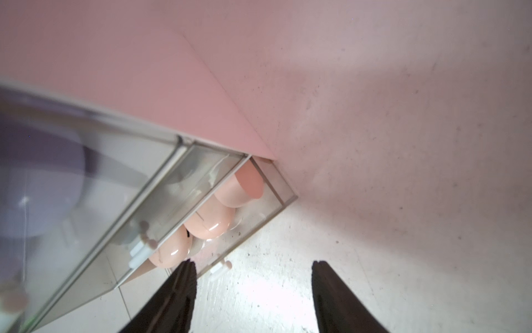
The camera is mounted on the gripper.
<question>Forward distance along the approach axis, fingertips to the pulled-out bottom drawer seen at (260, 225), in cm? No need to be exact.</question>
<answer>5 cm</answer>
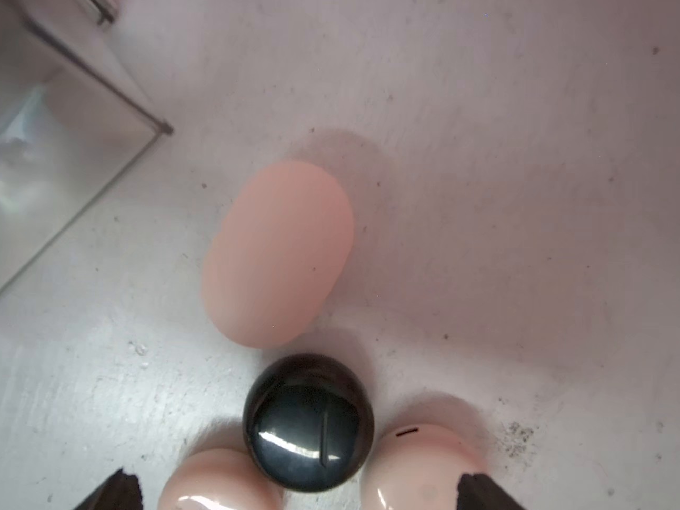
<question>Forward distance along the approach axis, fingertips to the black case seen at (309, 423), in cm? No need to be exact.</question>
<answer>3 cm</answer>
